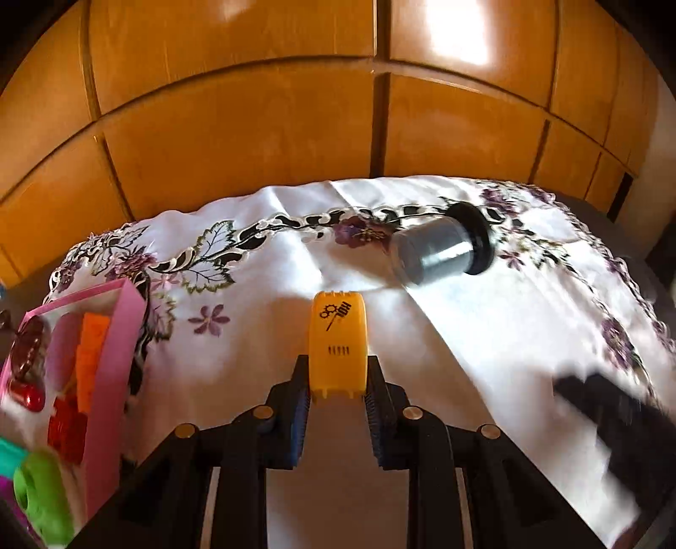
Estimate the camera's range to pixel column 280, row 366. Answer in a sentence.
Seen from the camera, pixel column 280, row 366 lies at a depth of 13.3 cm.
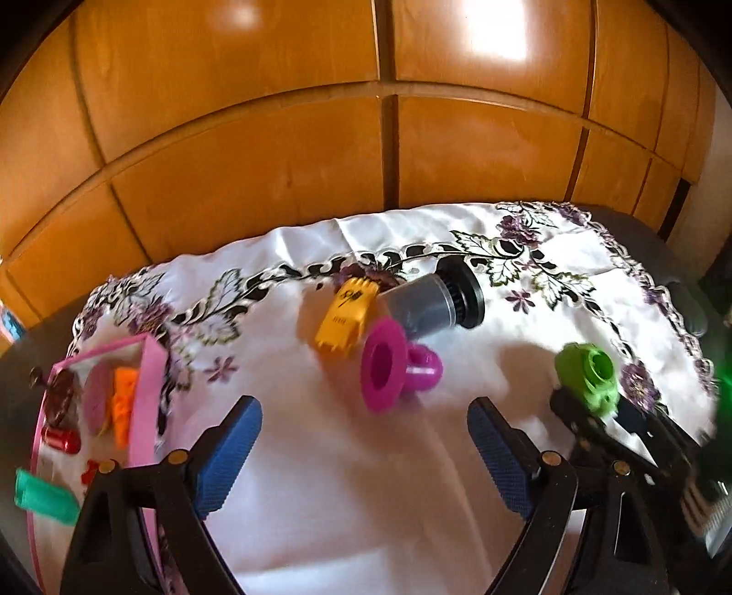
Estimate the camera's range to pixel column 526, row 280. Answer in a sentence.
Seen from the camera, pixel column 526, row 280 lies at a depth of 24.6 cm.
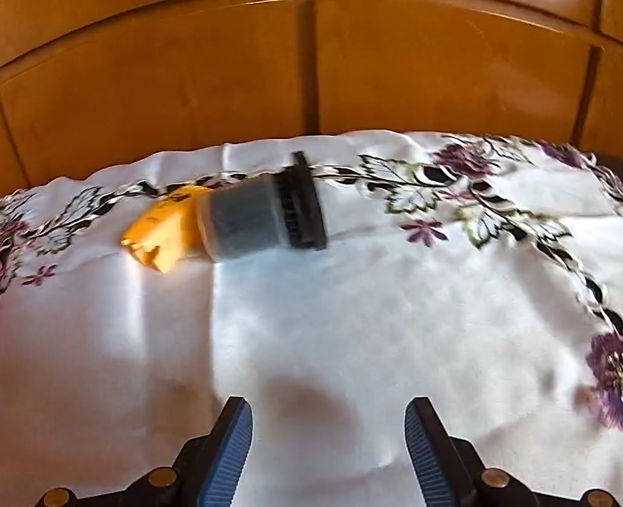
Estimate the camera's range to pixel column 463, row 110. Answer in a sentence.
Seen from the camera, pixel column 463, row 110 lies at a depth of 40.7 cm.
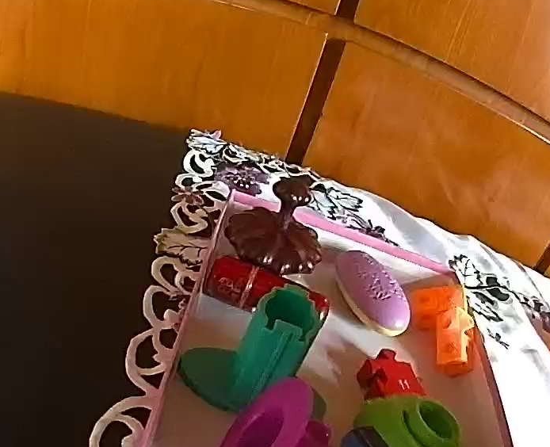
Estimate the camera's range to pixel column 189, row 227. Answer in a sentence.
Seen from the camera, pixel column 189, row 227 lies at a depth of 34.3 cm.
